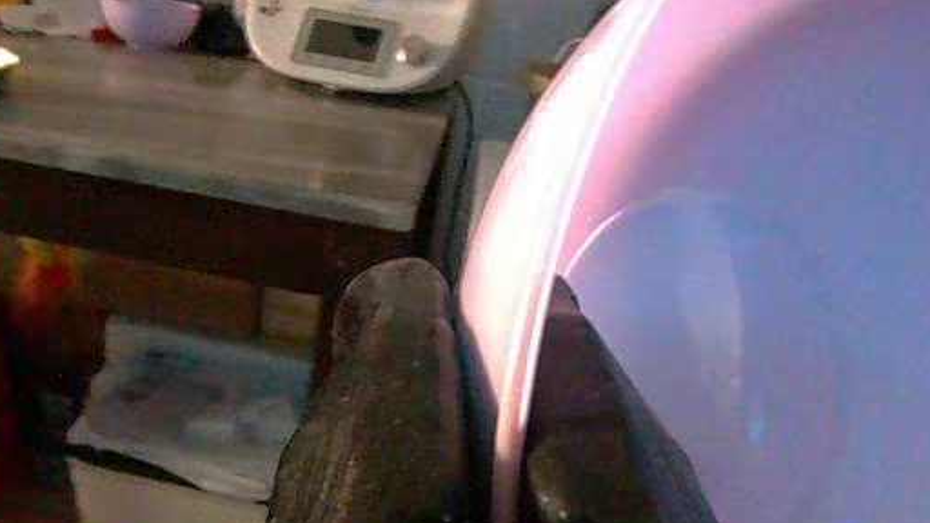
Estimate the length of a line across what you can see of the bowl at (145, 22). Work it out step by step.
Actual span ≈ 11.7 cm
Edge pixels: (106, 18), (192, 28)
Span in pixels = √((192 − 106)² + (28 − 18)²) = 87 px
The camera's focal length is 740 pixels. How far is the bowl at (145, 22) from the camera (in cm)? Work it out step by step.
Depth = focal length × actual span / span in pixels = 740 × 11.7 / 87 = 99.5 cm
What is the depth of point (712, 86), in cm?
11.4
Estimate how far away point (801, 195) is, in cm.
12.8
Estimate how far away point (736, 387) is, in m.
0.129
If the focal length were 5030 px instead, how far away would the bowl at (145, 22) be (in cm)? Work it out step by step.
Depth = focal length × actual span / span in pixels = 5030 × 11.7 / 87 = 676.4 cm
